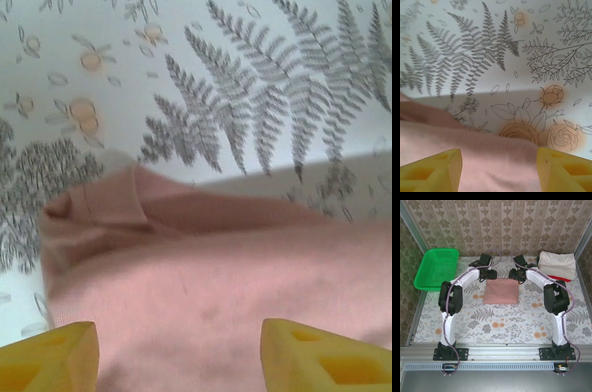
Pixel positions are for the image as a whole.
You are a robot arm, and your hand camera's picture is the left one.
### Between the spot at <212, 119> and the spot at <16, 299>, what's closest to the camera?
spot at <16, 299>

### Range to the pink t-shirt at <243, 297>? In cm, please. Digits only.
14.3

### Please give distance of the pink t-shirt at <243, 297> from the spot at <244, 269>. In cm, please. Digits only.
1.2

